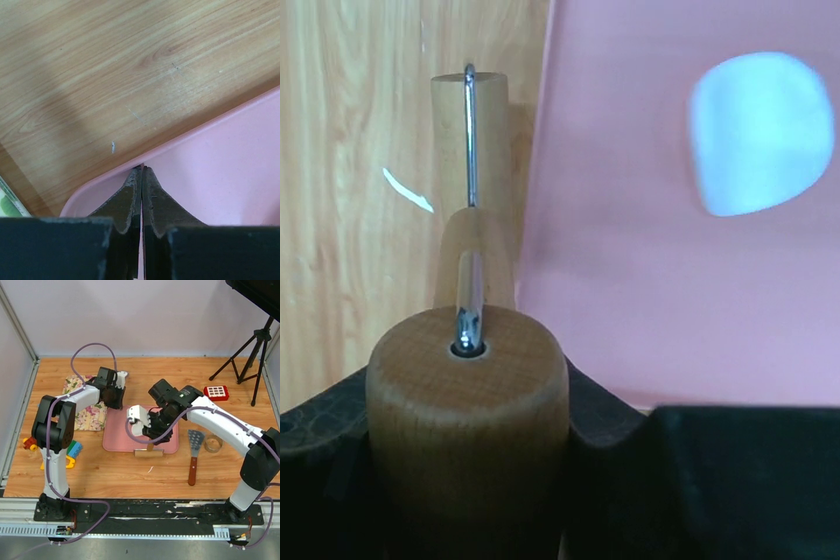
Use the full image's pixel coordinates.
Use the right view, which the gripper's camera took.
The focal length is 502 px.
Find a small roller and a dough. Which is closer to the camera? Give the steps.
Small roller: at (469, 111), depth ≈ 18.5 cm
Dough: at (761, 134), depth ≈ 24.3 cm
Comparison: 18.5 < 24.3
Closer to the camera: small roller
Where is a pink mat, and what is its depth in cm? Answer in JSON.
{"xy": [664, 303], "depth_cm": 28.3}
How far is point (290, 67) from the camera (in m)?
0.256
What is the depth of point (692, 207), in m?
0.264
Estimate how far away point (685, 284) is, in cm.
27.8
